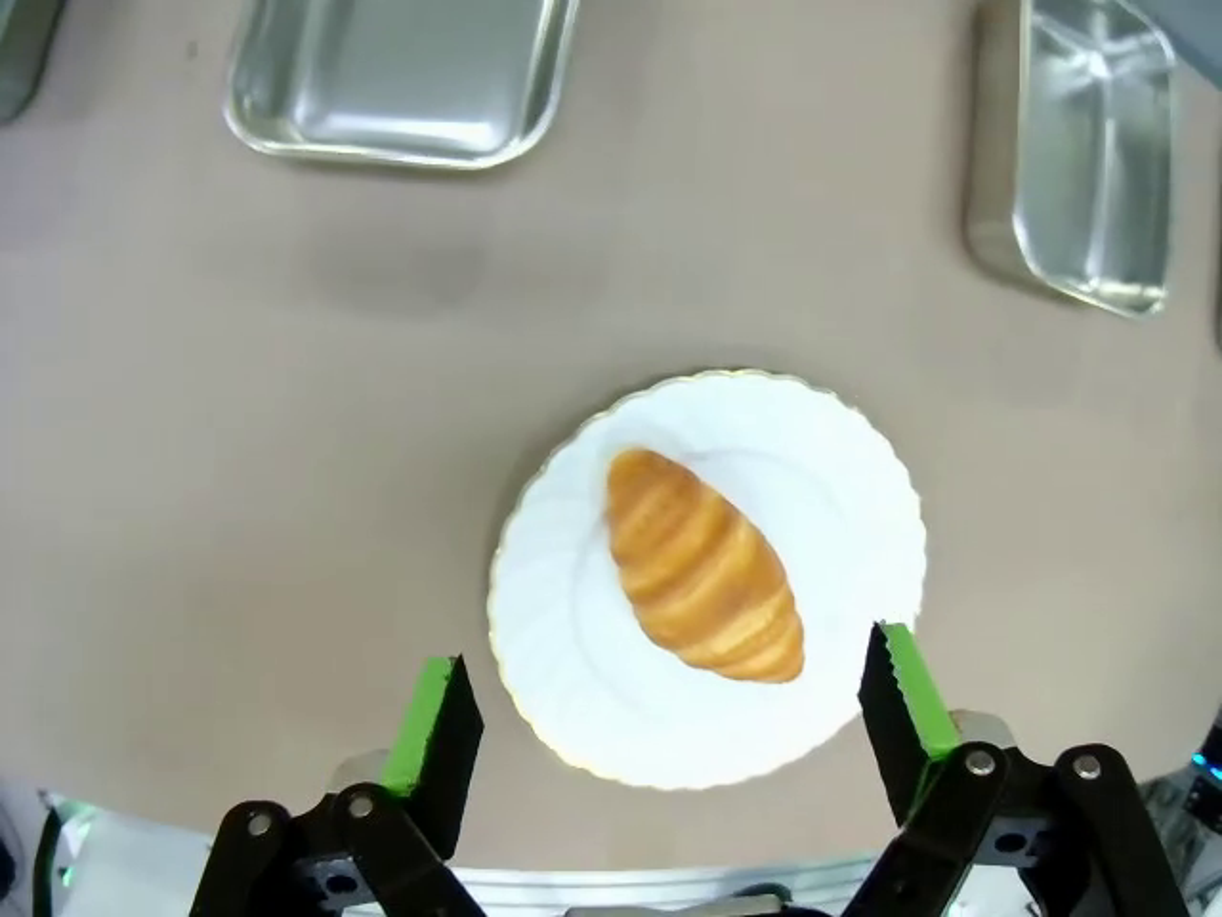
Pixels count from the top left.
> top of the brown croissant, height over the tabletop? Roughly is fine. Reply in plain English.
It reaches 5 cm.
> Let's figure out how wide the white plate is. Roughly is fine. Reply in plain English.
The white plate: about 22 cm.
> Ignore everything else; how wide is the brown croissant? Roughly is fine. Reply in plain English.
Just about 7 cm.
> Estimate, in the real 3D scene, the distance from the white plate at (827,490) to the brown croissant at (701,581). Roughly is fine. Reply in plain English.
Estimated: 9 cm.
